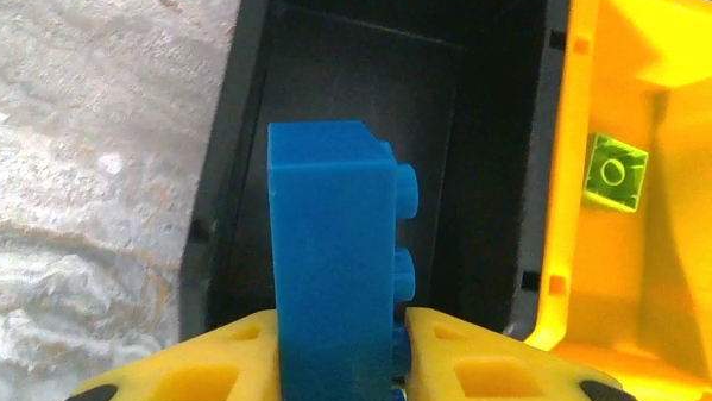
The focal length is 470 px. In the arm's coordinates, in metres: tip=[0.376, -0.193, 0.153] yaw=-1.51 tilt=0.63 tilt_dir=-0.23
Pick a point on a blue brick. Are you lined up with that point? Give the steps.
Blue brick: pixel (332, 232)
Where the gripper would land, going straight down: (344, 337)
Gap right in the picture: about -0.007 m
Gap up in the picture: about 0.020 m
Picture right, in the arm's axes = (cos(yaw), sin(yaw)) = (cos(-1.51), sin(-1.51)) = (0.061, -0.998)
Picture up, in the arm's axes = (-sin(yaw), cos(yaw)) = (0.998, 0.061)
Move = gap right * picture right + gap up * picture up = -0.007 * (0.061, -0.998) + 0.020 * (0.998, 0.061) = (0.020, 0.008) m
Target = tip + move = (0.376, -0.193) + (0.020, 0.008) = (0.396, -0.185) m
Length of the move = sqrt(0.020^2 + 0.008^2) = 0.022 m
Lined up (within 0.02 m)? 0.022 >= 0.02, so no
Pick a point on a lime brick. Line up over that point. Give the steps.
Lime brick: pixel (615, 175)
Where the gripper would land, going straight down: (344, 337)
Gap right in the picture: about 0.163 m
Gap up in the picture: about 0.048 m
Picture right, in the arm's axes = (cos(yaw), sin(yaw)) = (cos(-1.51), sin(-1.51)) = (0.061, -0.998)
Picture up, in the arm's axes = (-sin(yaw), cos(yaw)) = (0.998, 0.061)
Move = gap right * picture right + gap up * picture up = 0.163 * (0.061, -0.998) + 0.048 * (0.998, 0.061) = (0.058, -0.160) m
Target = tip + move = (0.376, -0.193) + (0.058, -0.160) = (0.434, -0.353) m
Length of the move = sqrt(0.058^2 + (-0.160)^2) = 0.170 m
Lined up to begin with (within 0.02 m)? 0.170 >= 0.02, so no
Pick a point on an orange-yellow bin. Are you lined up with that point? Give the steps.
Orange-yellow bin: pixel (569, 113)
Where the gripper would land, going straight down: (344, 337)
Gap right in the picture: about 0.096 m
Gap up in the picture: about 0.063 m
Picture right, in the arm's axes = (cos(yaw), sin(yaw)) = (cos(-1.51), sin(-1.51)) = (0.061, -0.998)
Picture up, in the arm's axes = (-sin(yaw), cos(yaw)) = (0.998, 0.061)
Move = gap right * picture right + gap up * picture up = 0.096 * (0.061, -0.998) + 0.063 * (0.998, 0.061) = (0.069, -0.092) m
Target = tip + move = (0.376, -0.193) + (0.069, -0.092) = (0.445, -0.285) m
Length of the move = sqrt(0.069^2 + (-0.092)^2) = 0.115 m
Lined up (within 0.02 m)? 0.115 >= 0.02, so no
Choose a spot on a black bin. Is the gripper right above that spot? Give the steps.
Black bin: pixel (237, 113)
Where the gripper would land, going straight down: (344, 337)
Gap right in the picture: about -0.023 m
Gap up in the picture: about 0.059 m
Picture right, in the arm's axes = (cos(yaw), sin(yaw)) = (cos(-1.51), sin(-1.51)) = (0.061, -0.998)
Picture up, in the arm's axes = (-sin(yaw), cos(yaw)) = (0.998, 0.061)
Move = gap right * picture right + gap up * picture up = -0.023 * (0.061, -0.998) + 0.059 * (0.998, 0.061) = (0.057, 0.027) m
Target = tip + move = (0.376, -0.193) + (0.057, 0.027) = (0.433, -0.166) m
Length of the move = sqrt(0.057^2 + 0.027^2) = 0.063 m
Lined up (within 0.02 m)? 0.063 >= 0.02, so no
